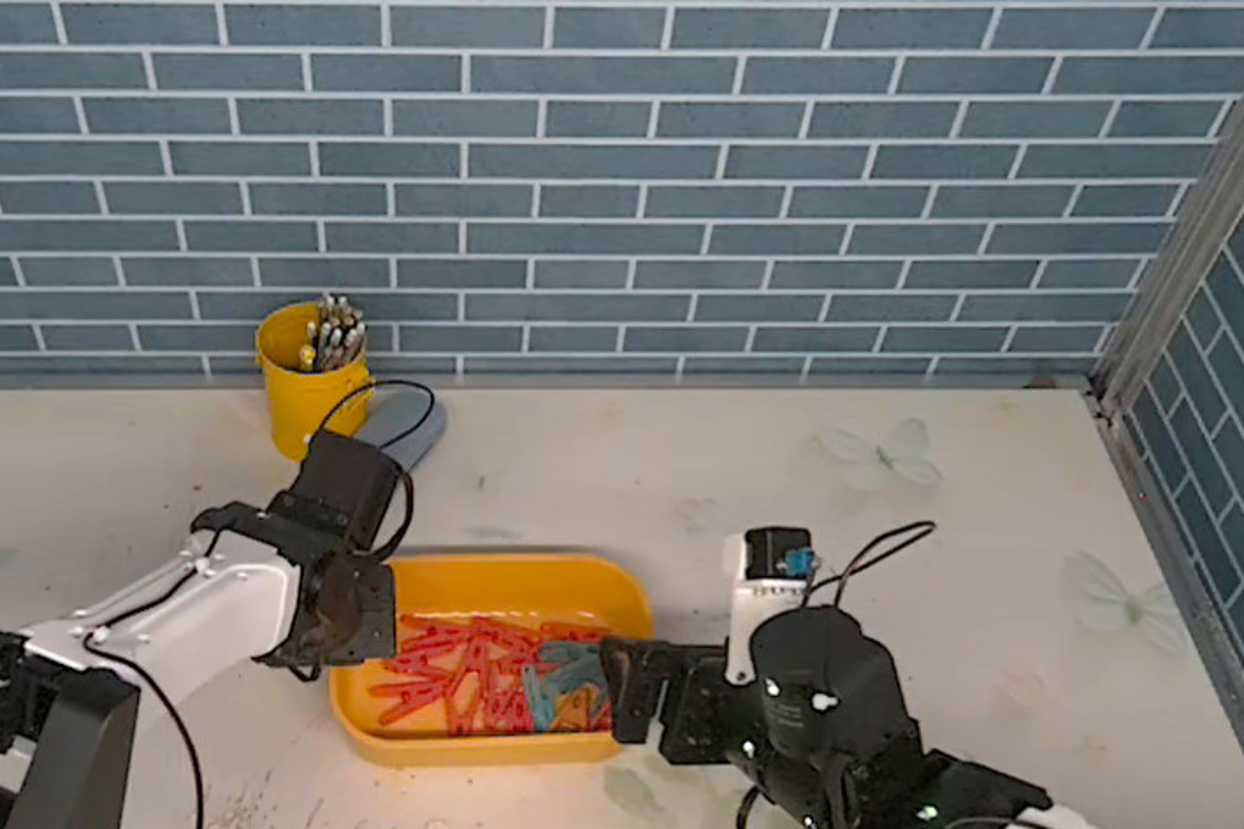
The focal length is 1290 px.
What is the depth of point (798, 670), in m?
0.637
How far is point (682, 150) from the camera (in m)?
1.068
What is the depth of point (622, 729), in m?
0.770
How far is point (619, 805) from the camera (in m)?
0.959
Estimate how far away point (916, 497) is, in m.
1.157
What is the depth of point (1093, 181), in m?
1.107
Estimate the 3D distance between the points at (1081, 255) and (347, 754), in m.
0.788
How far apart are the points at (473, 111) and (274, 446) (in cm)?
34.8
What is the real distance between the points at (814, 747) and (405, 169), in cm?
63.3
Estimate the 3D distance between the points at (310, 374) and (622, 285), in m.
0.308
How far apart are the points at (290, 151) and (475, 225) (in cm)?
17.4
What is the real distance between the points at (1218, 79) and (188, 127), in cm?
82.6
